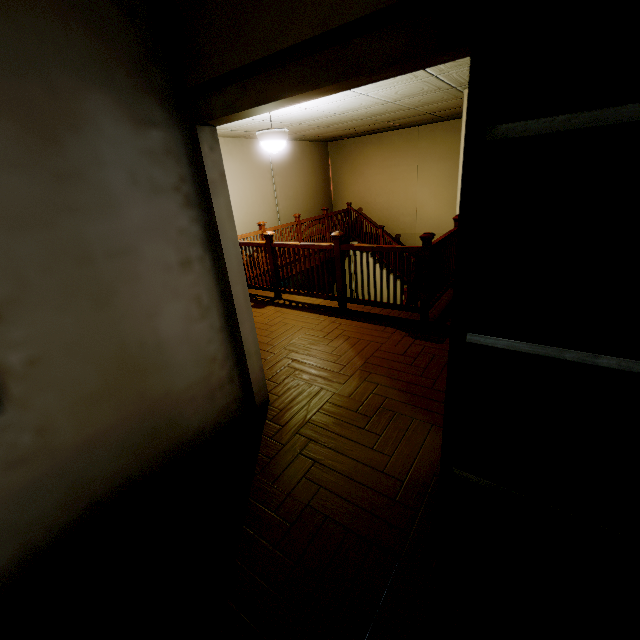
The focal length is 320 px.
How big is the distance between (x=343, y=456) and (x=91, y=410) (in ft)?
5.05

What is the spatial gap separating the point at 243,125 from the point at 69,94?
520 centimetres

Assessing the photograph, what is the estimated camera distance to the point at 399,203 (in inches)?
378

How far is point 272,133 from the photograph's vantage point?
14.5ft

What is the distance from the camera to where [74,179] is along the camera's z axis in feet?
4.96

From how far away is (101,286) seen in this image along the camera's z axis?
1675 millimetres

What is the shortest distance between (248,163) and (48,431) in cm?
755

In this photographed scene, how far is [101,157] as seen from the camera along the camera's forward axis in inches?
62.4

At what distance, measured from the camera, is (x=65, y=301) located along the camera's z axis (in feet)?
5.11

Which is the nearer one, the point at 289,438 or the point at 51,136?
the point at 51,136

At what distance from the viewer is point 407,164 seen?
9.07 m

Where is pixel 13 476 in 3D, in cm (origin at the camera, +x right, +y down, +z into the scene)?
(-144, 73, 150)

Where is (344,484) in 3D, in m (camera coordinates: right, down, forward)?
(0.15, 1.03, 2.00)

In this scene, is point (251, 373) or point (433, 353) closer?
point (251, 373)

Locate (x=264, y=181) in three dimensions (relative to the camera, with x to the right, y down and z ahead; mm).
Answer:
(-1431, -3571, 8250)

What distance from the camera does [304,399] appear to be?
281 centimetres

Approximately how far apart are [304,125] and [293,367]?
5.60 metres

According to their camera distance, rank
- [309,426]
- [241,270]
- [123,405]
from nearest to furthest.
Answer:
[123,405], [241,270], [309,426]

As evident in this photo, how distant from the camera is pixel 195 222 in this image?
80.9 inches

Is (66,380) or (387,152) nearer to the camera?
(66,380)

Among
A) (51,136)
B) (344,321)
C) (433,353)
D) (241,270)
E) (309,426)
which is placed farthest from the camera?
(344,321)

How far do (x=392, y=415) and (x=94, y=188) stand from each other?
239cm

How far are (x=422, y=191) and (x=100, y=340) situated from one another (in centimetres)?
926
